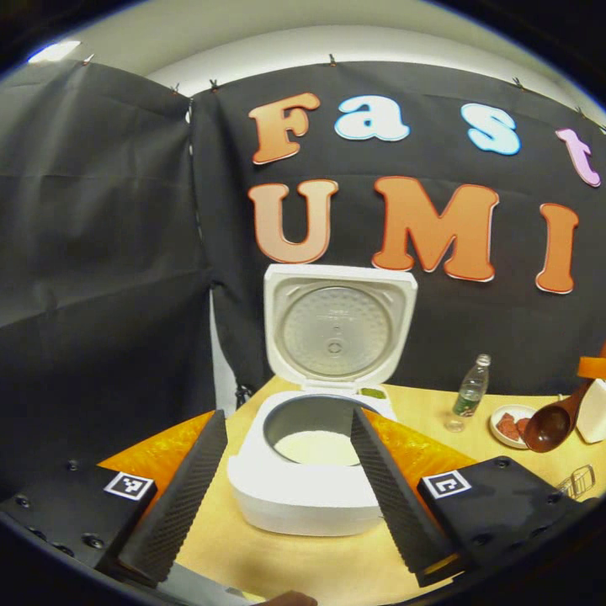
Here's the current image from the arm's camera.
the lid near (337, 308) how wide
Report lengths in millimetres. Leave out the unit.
242

